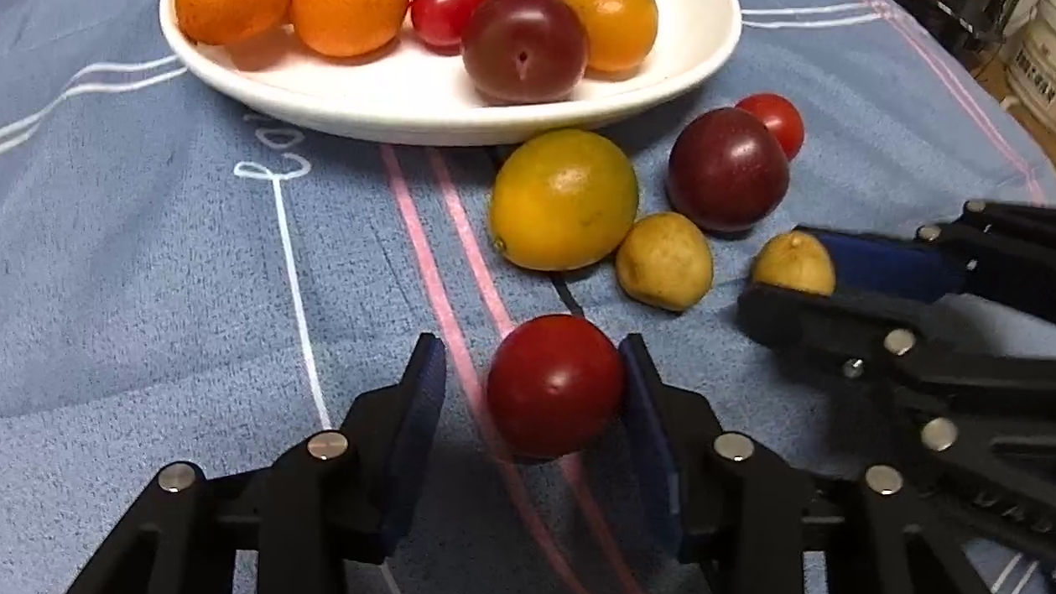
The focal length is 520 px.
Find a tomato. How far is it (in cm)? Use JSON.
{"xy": [554, 384], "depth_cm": 10.0}
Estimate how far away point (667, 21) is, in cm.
22.2
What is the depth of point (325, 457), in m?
0.073
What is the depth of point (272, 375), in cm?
11.4
